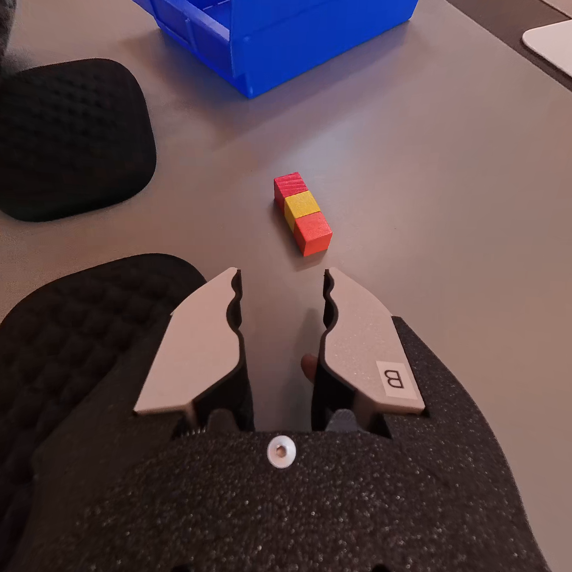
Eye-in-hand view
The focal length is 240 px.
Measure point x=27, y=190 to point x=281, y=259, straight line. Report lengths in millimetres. 193 mm
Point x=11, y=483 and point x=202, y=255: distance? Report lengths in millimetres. 144 mm
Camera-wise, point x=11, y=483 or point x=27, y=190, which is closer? point x=11, y=483
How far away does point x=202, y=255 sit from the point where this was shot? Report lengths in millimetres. 178 mm
